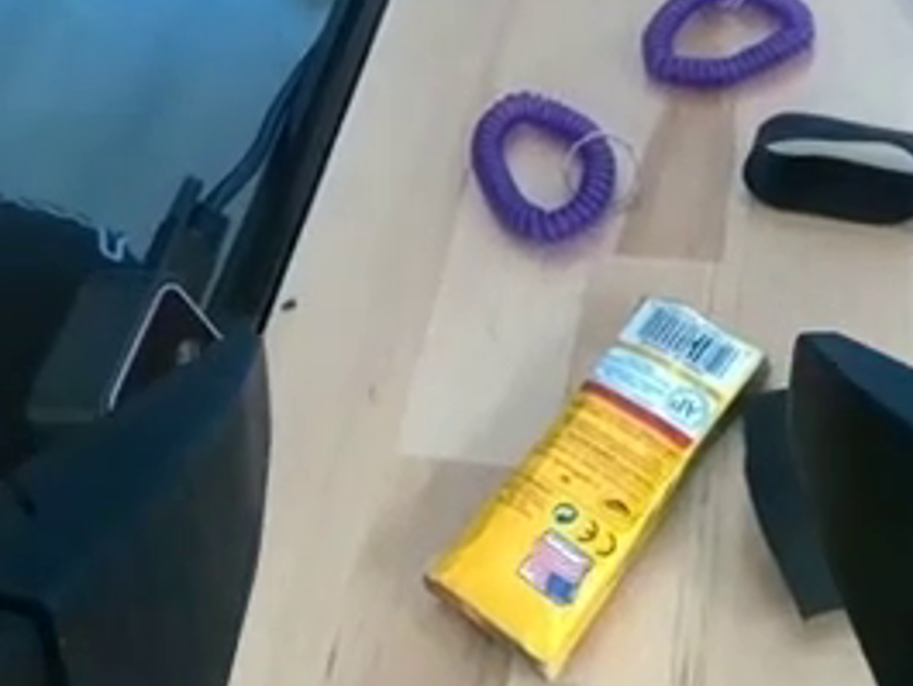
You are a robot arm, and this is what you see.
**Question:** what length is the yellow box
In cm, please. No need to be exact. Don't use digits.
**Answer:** ten centimetres

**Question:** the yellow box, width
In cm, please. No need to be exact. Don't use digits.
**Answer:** three centimetres

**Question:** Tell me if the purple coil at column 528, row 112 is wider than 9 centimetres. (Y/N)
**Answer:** N

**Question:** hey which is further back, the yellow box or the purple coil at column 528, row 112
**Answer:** the purple coil

